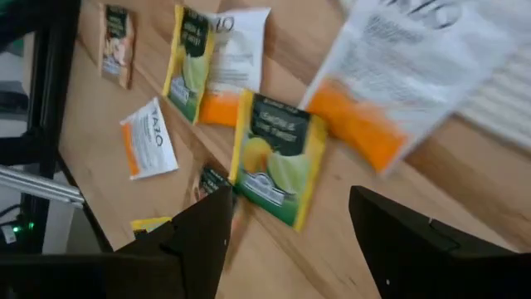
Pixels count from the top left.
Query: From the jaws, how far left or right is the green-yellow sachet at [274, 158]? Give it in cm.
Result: left 0.9 cm
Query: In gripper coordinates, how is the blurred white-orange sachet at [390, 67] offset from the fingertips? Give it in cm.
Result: right 4.8 cm; up 4.7 cm; forward 4.2 cm
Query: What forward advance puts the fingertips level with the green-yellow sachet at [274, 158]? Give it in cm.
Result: about 6.2 cm
